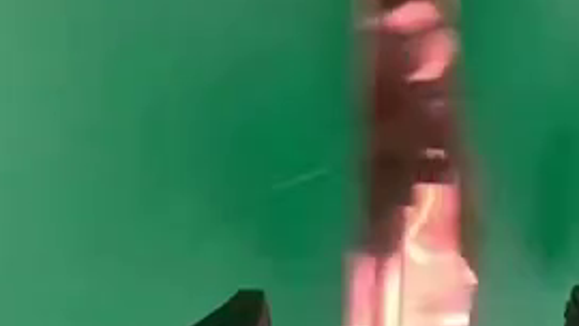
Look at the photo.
Query: Estimate depth: point (524, 273). Give it in m. Round it. Just the number.
Result: 0.12
Query: Work out how far point (164, 52) is from the camera's viewpoint. Give it in m. Round it. Just the number.
Result: 0.11
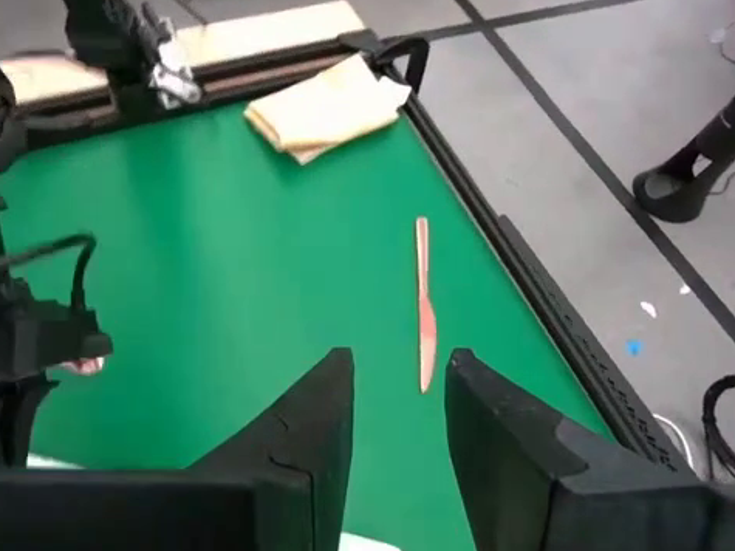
Query: Estimate depth: point (704, 201). Give it in m. Round it. Just the number.
Result: 1.83
Query: Work out how far point (409, 65) is from the camera's viewpoint. Give it in m. Round it. Just the number.
Result: 0.81
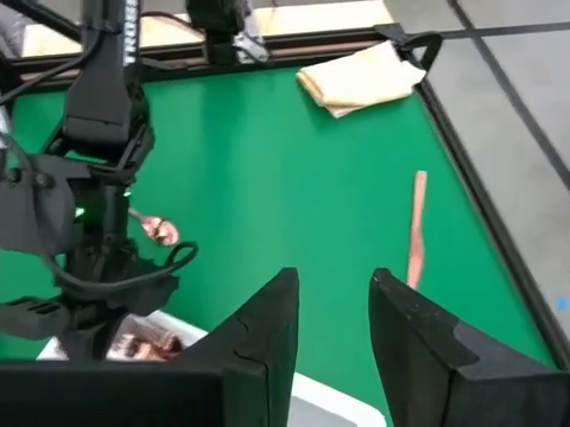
Query: Estimate depth: point (487, 25). Give it in m. Round it. Just the number.
Result: 2.25
Query: Work out how far point (412, 38) is from the camera's viewpoint. Give it in m. Round it. Just the number.
Result: 0.76
